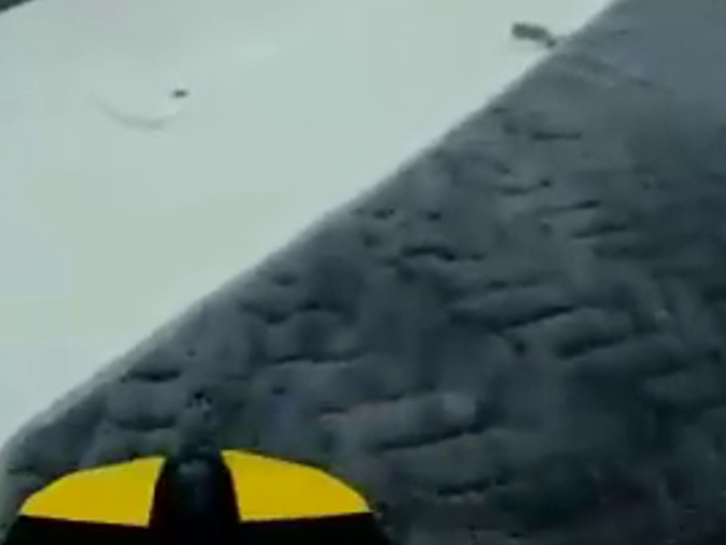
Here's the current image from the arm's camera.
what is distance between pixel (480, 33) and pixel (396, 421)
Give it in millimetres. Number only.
286
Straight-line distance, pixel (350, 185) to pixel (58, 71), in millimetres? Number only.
291
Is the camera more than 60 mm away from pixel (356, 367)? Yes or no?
Yes.
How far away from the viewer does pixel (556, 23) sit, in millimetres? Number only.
350
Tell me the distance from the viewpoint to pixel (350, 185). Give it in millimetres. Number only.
214
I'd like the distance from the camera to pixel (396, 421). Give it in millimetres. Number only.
122
